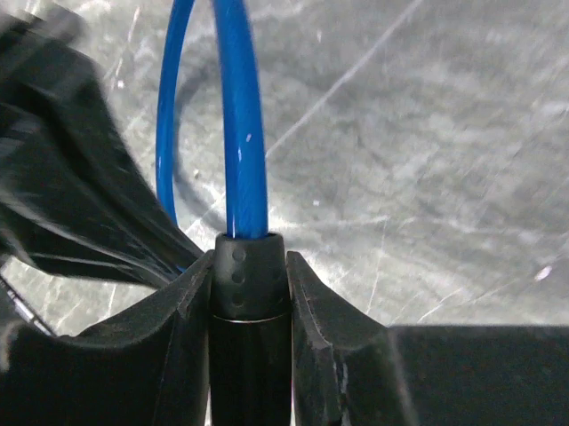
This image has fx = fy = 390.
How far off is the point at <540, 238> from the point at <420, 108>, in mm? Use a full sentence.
The point at <420, 108> and the point at <540, 238> are 94 millimeters apart.
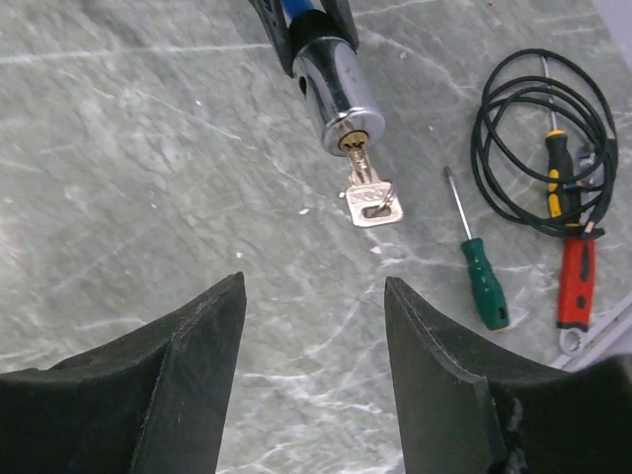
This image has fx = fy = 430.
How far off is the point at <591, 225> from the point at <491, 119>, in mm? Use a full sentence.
The point at <491, 119> and the point at <591, 225> are 140 millimeters apart.
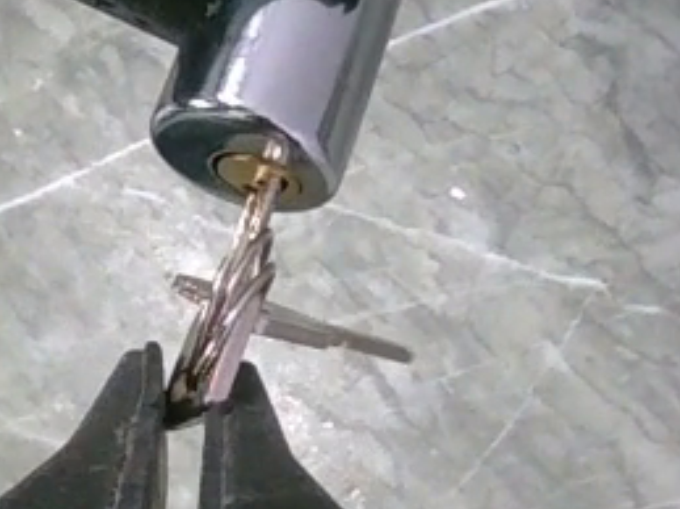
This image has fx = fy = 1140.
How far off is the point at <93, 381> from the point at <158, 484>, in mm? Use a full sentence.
The point at <158, 484> and the point at <93, 381> are 267 millimeters apart.
